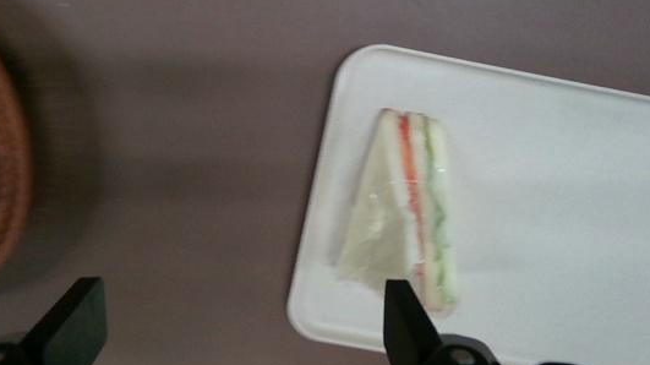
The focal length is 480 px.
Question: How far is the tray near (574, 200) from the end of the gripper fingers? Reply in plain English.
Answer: Straight-line range from the fingertips to the tray near (574, 200): 34.5 cm.

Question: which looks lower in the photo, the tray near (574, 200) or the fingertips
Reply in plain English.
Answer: The fingertips are lower in the photo.

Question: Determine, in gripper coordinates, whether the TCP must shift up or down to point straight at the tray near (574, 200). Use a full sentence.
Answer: In gripper coordinates, pointing straight at the tray near (574, 200) requires the gripper to move down.

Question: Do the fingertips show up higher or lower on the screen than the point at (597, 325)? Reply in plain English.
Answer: The fingertips are higher in the shot.

